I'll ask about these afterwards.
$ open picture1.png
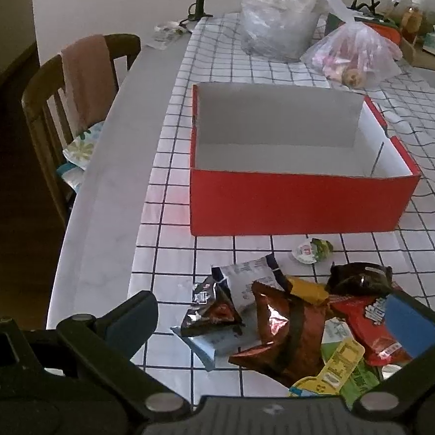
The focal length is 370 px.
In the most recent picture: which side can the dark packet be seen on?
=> right
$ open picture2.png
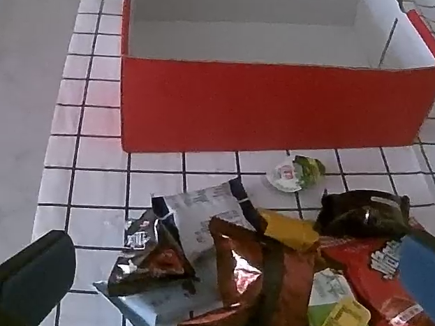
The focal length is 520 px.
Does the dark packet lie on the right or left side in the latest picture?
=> right
